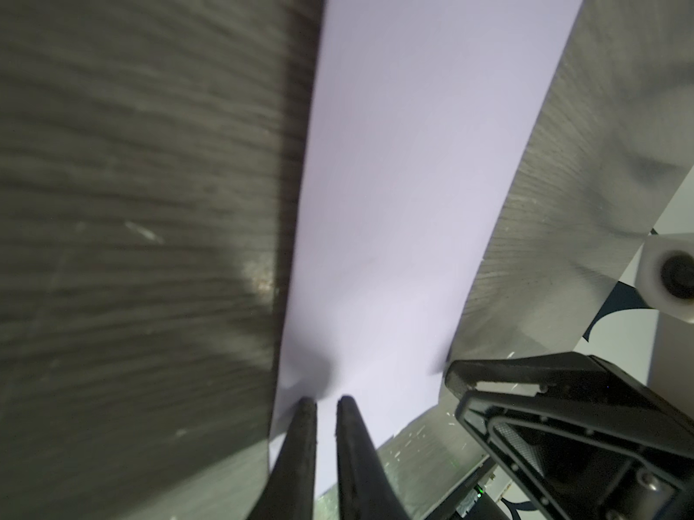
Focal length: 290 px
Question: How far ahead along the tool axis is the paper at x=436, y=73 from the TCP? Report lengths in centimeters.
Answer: 1.5cm

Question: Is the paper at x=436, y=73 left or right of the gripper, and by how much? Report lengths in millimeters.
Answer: 27mm to the right

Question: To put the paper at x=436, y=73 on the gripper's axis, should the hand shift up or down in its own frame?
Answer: up

